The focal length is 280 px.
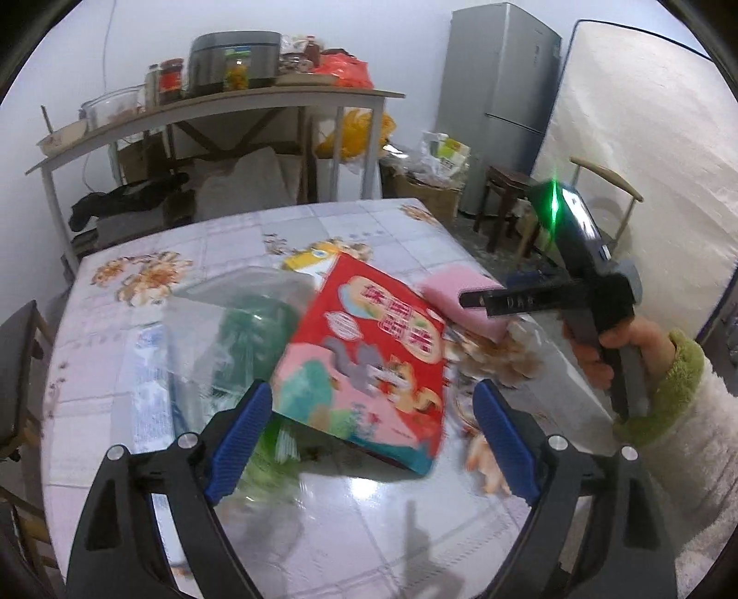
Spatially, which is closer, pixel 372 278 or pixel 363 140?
pixel 372 278

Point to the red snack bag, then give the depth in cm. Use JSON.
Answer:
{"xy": [369, 360], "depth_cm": 19.5}

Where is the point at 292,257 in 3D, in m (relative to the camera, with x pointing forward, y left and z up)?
(0.369, 0.103, 0.072)

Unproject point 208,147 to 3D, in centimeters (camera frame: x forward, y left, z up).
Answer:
(117.3, 87.5, 89.3)

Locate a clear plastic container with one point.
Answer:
(240, 323)

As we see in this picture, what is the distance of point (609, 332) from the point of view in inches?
5.52

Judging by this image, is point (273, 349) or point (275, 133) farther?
point (275, 133)

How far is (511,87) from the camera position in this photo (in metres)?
1.122

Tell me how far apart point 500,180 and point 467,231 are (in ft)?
1.310

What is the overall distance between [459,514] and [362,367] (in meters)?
0.130

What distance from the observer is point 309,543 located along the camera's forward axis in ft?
0.437

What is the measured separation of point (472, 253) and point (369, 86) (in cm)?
94.3

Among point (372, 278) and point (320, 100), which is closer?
point (372, 278)

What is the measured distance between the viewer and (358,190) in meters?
1.472

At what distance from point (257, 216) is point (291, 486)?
17.04 inches

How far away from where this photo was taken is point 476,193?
1.555 m

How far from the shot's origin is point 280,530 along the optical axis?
5.41 inches

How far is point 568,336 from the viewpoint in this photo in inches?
7.40

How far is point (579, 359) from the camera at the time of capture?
0.597 ft

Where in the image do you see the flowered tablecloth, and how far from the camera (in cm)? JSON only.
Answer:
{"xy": [378, 521], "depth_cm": 15.0}
